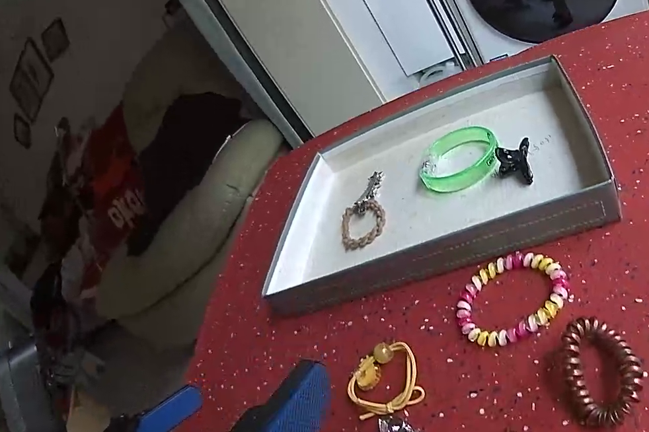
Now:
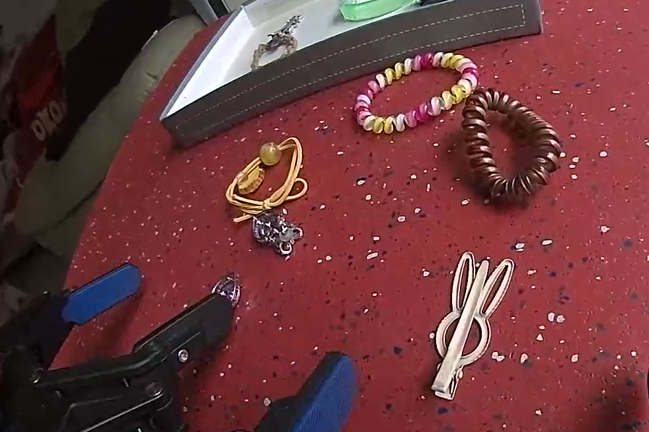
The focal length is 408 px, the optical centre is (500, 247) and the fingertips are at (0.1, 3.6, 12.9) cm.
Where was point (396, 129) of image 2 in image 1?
[499, 343]
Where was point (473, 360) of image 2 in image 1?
out of view
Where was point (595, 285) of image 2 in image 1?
out of view
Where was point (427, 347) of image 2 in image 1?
out of view
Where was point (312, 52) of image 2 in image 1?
[409, 255]
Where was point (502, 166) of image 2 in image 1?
[594, 389]
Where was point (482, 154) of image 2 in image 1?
[579, 388]
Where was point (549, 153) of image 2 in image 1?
[634, 379]
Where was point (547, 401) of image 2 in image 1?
out of view
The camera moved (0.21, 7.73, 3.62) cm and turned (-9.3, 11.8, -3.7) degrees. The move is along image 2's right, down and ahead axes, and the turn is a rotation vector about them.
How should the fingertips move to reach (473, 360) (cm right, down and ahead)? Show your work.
In image 1: out of view, so can't triangulate
Estimated depth: about 13.7 cm
Right of the camera = (x - centre x) * depth / focal length = (473 - 500) * 13.7 / 408 = -0.9 cm
Down from the camera = (y - centre y) * depth / focal length = (360 - 247) * 13.7 / 408 = 3.8 cm
Offset = (right, down, depth) - fingertips = (-0.9, 3.8, 13.7) - (0.1, 3.6, 12.9) = (-1.0, 0.2, 0.8) cm
Is that point where the fingertips would close? maybe
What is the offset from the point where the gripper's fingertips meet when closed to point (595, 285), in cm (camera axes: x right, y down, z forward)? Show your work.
In image 1: out of view, so can't triangulate
Estimated depth: about 14.4 cm
Right of the camera: about 3.5 cm
Down from the camera: about 1.4 cm
Offset = (right, down, depth) - fingertips = (3.5, 1.4, 14.4) - (0.1, 3.6, 12.9) = (3.4, -2.2, 1.5) cm
Is that point where the fingertips would close? no
